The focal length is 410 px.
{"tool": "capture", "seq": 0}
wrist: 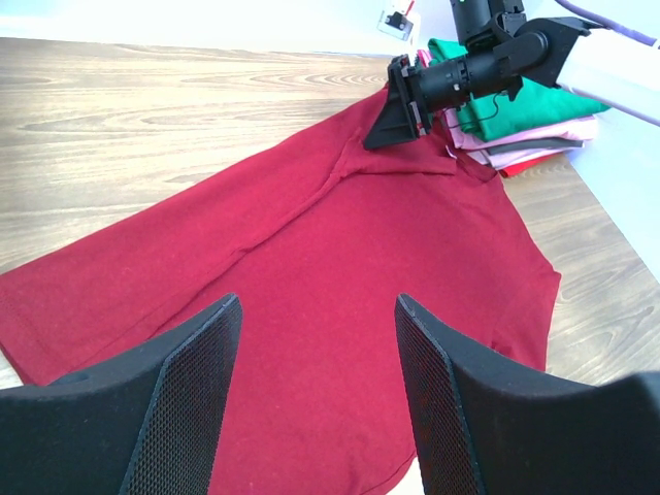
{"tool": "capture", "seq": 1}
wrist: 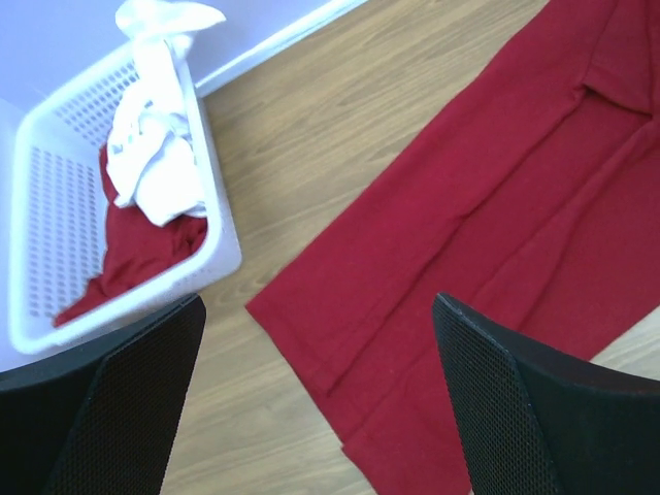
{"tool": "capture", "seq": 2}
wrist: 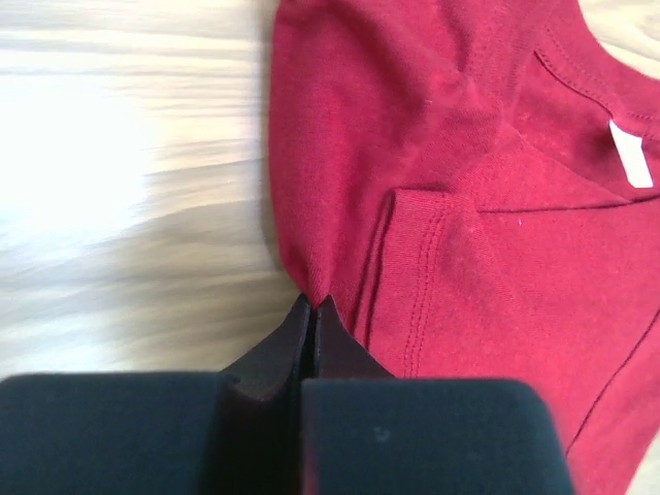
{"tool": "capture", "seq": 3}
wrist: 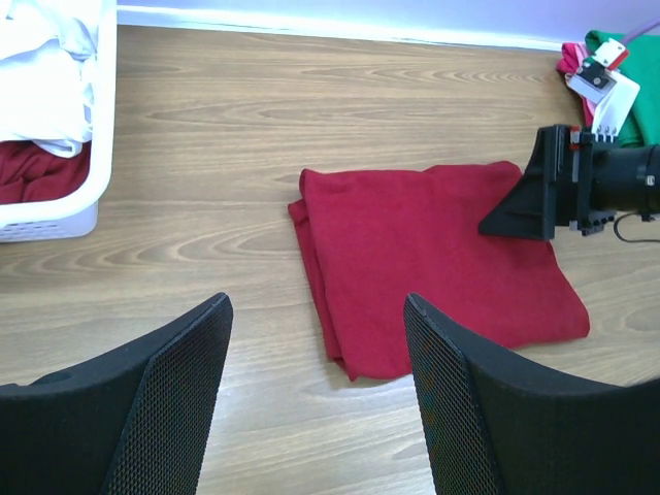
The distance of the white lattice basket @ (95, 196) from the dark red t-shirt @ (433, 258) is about 0.309 meters.
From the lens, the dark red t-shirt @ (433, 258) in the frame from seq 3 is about 0.422 meters away.
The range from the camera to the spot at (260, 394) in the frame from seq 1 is 0.406 meters.
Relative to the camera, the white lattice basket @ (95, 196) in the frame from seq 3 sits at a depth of 0.278 meters.
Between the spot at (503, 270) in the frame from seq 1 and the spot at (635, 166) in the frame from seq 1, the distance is 0.145 meters.
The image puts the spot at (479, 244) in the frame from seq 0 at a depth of 0.577 meters.
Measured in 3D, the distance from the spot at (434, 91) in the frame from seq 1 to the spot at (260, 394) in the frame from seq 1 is 0.375 meters.
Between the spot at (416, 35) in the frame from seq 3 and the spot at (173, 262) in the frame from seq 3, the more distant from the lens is the spot at (416, 35) in the frame from seq 3.
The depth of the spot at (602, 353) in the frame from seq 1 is 0.315 meters.
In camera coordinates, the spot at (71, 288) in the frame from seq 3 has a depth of 0.347 meters.
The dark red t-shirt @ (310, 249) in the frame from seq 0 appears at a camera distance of 0.476 meters.
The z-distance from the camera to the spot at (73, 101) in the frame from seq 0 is 0.465 meters.
